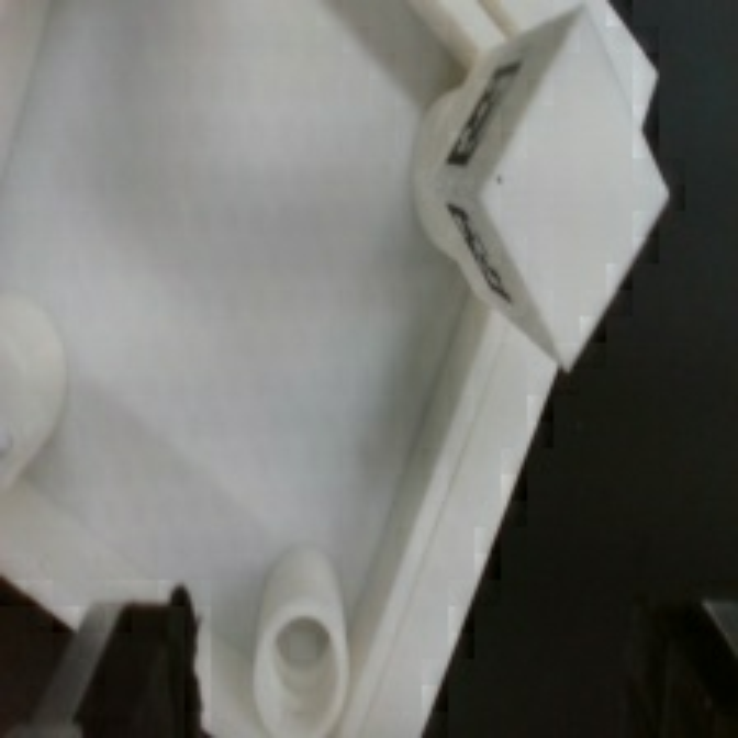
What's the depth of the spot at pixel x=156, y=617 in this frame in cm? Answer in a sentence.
The spot at pixel x=156, y=617 sits about 7.7 centimeters away.
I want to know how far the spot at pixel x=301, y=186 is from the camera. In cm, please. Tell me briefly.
Looks like 18.9 centimeters.
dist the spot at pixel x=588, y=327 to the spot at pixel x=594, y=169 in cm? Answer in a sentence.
My estimate is 1.9 centimeters.
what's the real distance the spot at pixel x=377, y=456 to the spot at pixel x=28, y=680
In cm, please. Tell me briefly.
approx 14.3 centimeters
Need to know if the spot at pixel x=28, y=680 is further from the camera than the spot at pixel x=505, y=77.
Yes.
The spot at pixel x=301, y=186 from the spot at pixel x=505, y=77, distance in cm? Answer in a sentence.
They're about 8.2 centimeters apart.
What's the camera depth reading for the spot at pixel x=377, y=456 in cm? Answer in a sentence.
I'd estimate 20.6 centimeters.
